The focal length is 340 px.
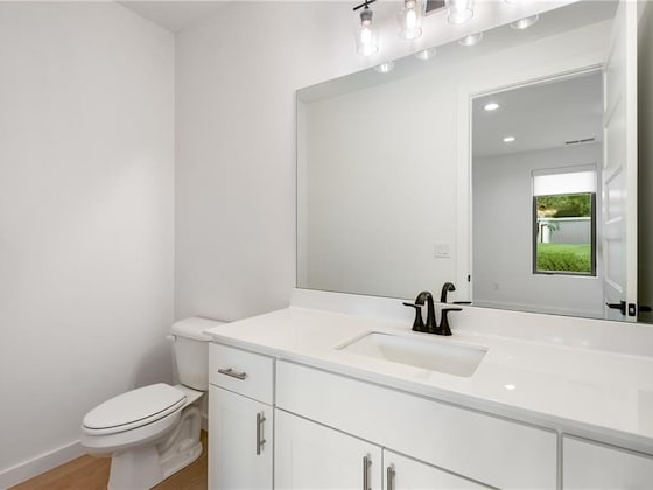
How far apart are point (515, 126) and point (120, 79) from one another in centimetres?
220

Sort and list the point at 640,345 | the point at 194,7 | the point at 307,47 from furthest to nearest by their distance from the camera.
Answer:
the point at 194,7 → the point at 307,47 → the point at 640,345

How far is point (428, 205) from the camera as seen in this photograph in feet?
4.66

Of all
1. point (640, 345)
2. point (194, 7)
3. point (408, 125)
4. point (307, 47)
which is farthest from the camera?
point (194, 7)

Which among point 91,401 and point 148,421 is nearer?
point 148,421

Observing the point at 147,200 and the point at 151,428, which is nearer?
the point at 151,428

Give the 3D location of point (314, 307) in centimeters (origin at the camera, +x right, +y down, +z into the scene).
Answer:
(-6, 31, 170)

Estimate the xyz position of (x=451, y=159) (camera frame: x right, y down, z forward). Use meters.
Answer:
(0.50, -0.34, 1.36)

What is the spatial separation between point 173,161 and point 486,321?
7.16 ft

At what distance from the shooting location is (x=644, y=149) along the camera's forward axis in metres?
1.07

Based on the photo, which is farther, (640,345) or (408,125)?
(408,125)

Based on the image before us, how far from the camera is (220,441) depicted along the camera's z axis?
1316mm

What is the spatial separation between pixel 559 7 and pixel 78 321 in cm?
261

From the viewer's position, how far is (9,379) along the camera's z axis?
1.68 m

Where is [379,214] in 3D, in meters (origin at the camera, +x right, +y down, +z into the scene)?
(0.24, -0.14, 1.56)

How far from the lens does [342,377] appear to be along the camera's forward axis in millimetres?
984

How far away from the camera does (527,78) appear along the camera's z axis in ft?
3.99

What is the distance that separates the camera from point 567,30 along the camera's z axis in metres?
1.14

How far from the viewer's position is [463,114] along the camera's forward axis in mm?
1335

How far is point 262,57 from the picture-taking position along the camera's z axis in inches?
74.8

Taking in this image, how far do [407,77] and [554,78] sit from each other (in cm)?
55

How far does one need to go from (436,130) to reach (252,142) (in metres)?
1.04

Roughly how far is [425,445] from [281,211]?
1297mm
